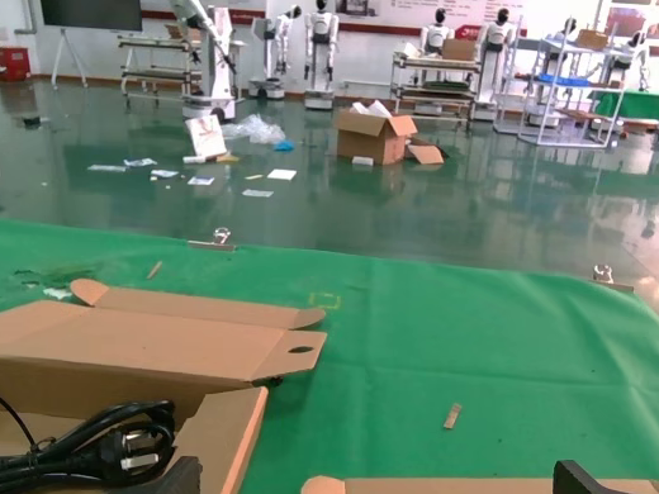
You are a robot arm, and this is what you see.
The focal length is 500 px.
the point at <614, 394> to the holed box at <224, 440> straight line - 0.38 meters
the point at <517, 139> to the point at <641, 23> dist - 1.78 meters
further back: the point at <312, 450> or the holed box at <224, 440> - The point at <312, 450>
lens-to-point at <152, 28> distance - 5.83 meters
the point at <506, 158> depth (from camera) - 4.36 meters
